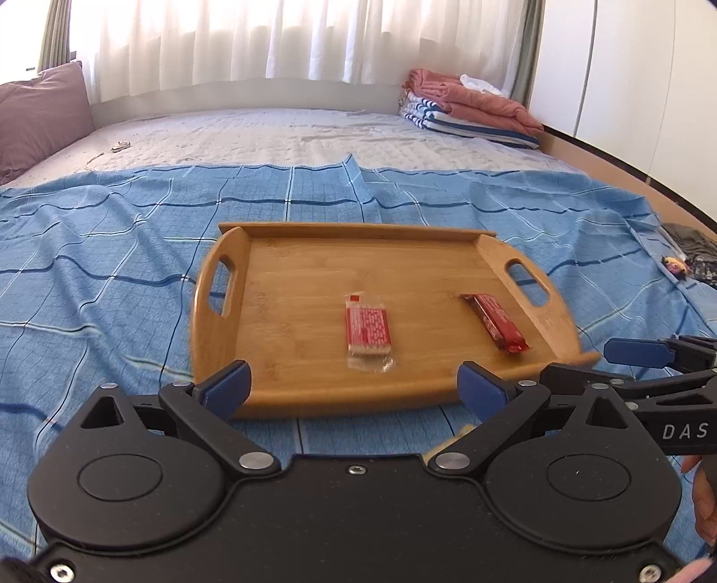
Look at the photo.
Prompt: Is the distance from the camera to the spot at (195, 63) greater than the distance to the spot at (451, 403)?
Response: yes

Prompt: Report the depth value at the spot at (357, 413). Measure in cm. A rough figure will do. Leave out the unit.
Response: 22

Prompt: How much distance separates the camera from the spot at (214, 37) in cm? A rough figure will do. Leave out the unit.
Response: 107

